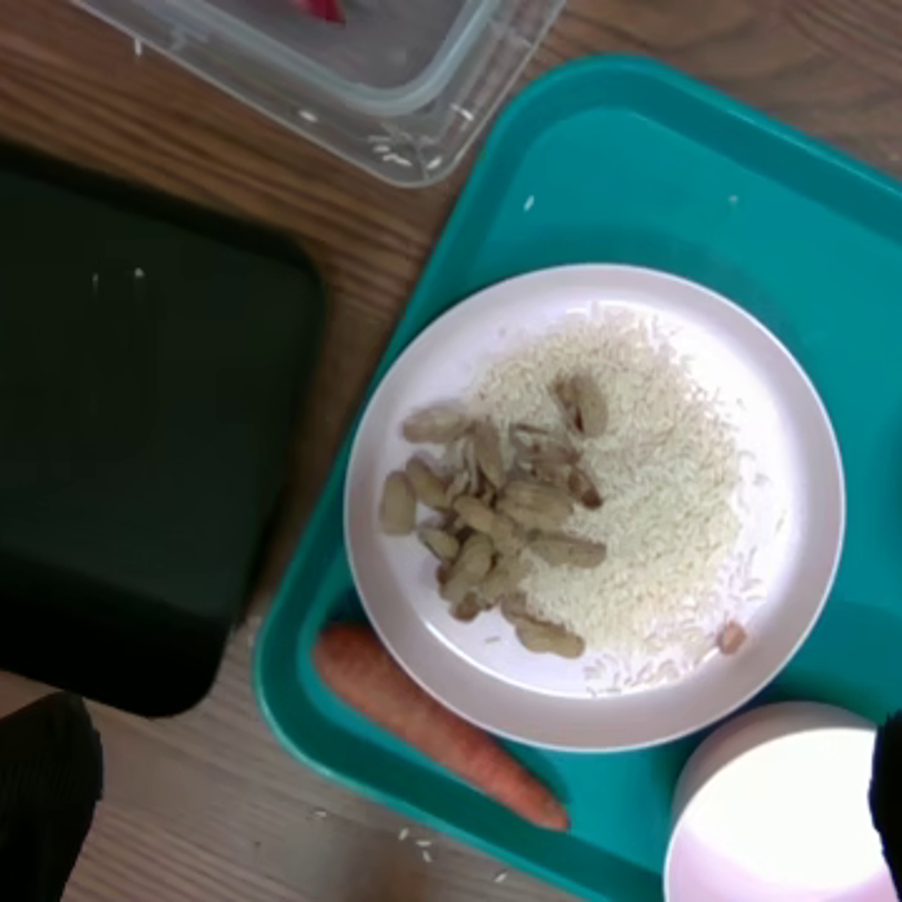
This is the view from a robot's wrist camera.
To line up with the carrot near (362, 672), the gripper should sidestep left.
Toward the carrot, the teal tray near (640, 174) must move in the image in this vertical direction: down.
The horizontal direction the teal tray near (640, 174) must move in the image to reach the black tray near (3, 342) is left.
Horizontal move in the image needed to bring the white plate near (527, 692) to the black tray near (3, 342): left.
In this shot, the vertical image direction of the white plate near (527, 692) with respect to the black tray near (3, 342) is down.
